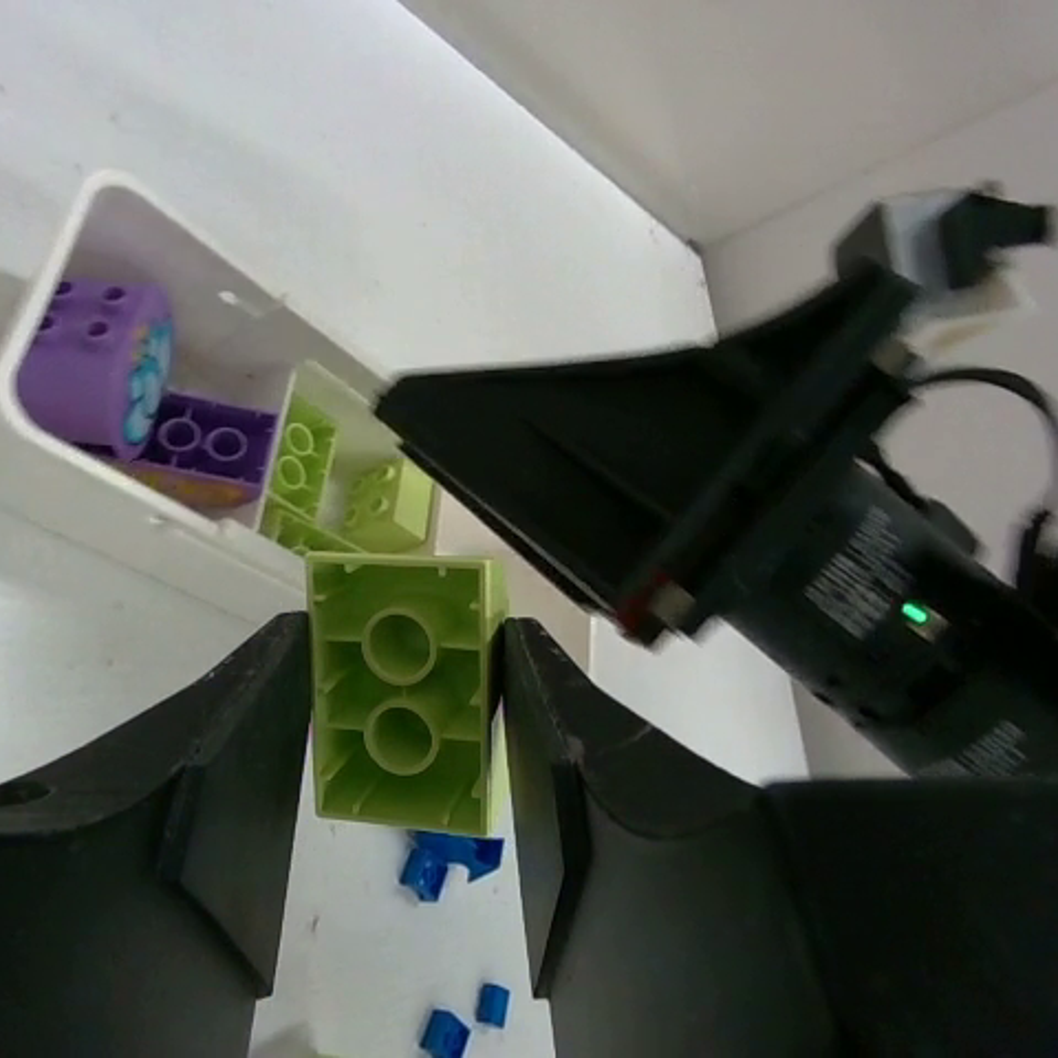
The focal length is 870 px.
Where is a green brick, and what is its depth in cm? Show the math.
Location: (402, 627)
Edges: (406, 556), (406, 827)
Size in the image = 827 - 556 = 271 px
Actual size ≈ 4.4 cm
Depth = focal length · actual size / size in the image = 870 · 4.4 / 271 = 14.1 cm
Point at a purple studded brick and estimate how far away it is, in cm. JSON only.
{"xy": [89, 369], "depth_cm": 24.9}
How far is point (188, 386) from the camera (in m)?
0.328
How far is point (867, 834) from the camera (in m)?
0.033
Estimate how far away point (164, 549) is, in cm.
27.3
